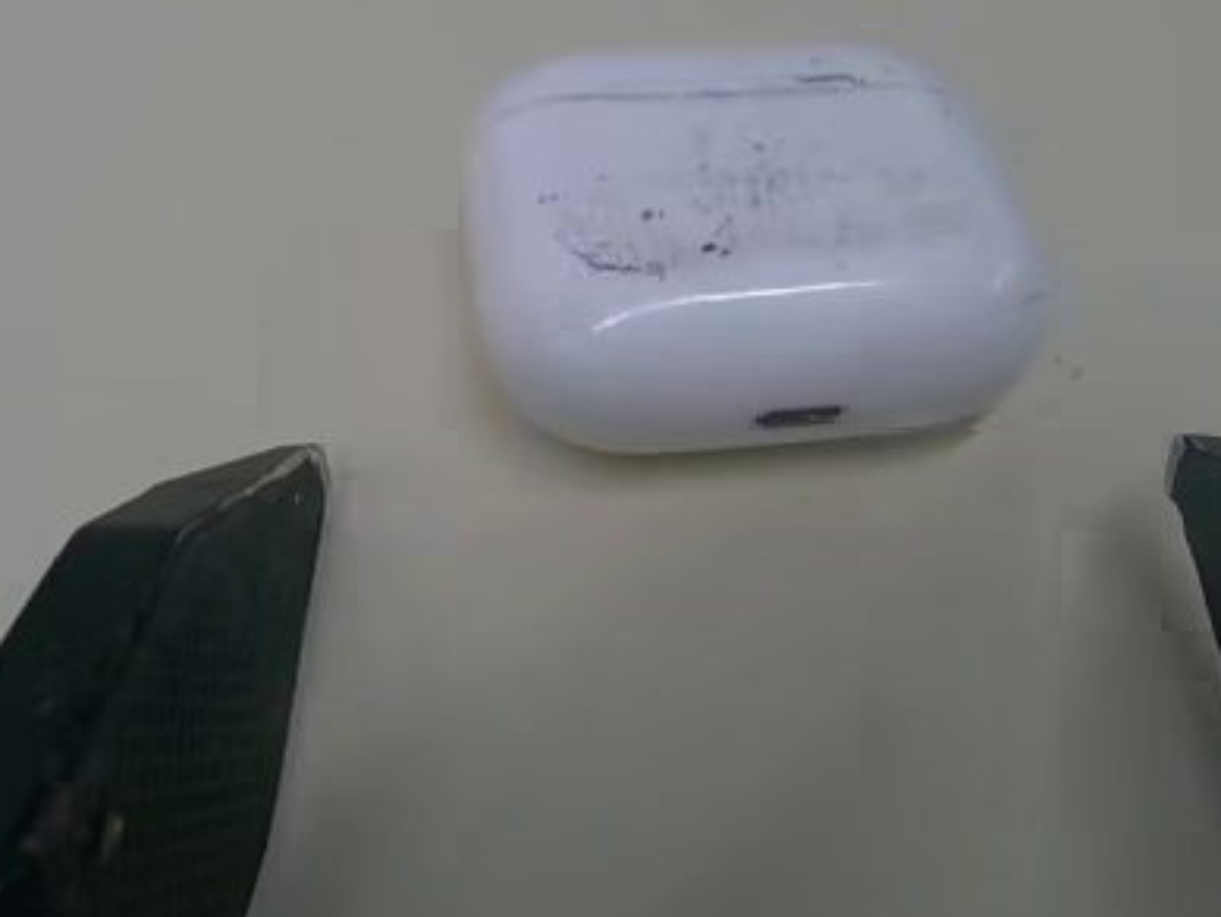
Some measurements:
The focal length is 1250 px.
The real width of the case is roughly 5 centimetres.
